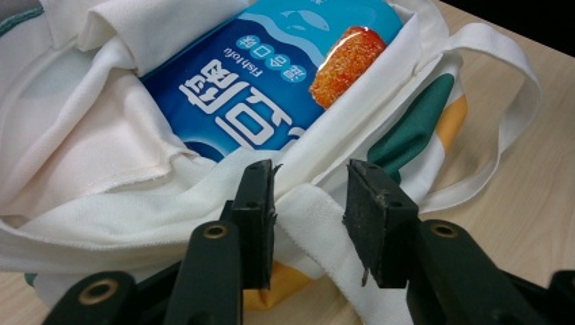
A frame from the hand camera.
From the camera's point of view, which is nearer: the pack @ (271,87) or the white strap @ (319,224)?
Looks like the white strap.

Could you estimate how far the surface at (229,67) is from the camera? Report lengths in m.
That's 0.207 m.

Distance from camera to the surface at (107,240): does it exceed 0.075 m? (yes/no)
Yes.

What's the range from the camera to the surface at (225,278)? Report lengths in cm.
5.6 cm from the camera.

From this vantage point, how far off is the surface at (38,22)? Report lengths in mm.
Around 161 mm.

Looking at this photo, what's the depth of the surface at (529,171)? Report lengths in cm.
27.1 cm, roughly.

